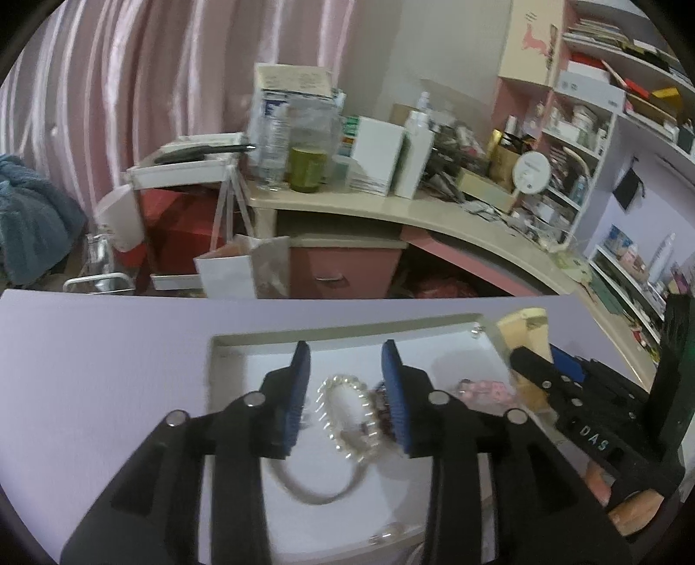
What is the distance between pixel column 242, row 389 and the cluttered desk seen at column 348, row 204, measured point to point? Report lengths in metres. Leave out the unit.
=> 0.461
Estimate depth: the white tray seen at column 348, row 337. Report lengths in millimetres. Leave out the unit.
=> 248
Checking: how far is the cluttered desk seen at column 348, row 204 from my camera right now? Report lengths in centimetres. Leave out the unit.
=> 56.7
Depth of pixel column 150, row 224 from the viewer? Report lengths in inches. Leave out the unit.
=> 17.1
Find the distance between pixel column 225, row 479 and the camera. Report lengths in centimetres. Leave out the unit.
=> 4.6
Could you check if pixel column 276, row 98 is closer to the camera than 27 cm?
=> Nope
